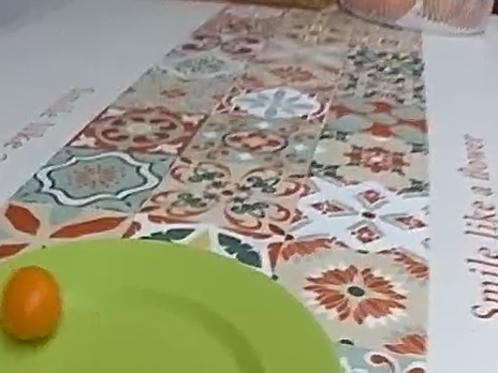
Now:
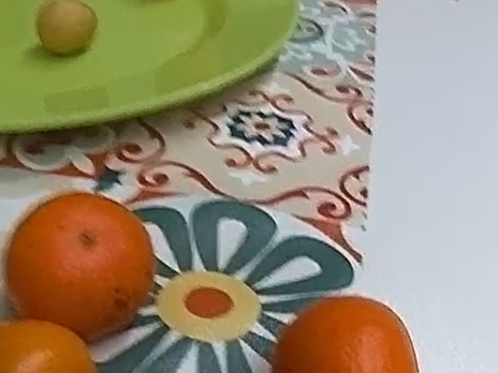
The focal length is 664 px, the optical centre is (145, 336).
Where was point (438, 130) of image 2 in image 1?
out of view
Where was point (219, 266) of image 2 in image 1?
out of view
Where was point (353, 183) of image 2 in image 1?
out of view
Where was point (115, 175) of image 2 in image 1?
out of view
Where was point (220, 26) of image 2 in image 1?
out of view
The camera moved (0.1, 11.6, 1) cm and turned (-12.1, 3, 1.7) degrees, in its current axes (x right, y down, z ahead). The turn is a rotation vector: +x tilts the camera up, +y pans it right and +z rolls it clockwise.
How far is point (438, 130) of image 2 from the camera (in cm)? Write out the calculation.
Match in image 1: out of view, so can't triangulate
Estimated depth ≈ 24.1 cm
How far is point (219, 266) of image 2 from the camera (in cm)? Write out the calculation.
Match in image 1: out of view, so can't triangulate
Estimated depth ≈ 19.9 cm
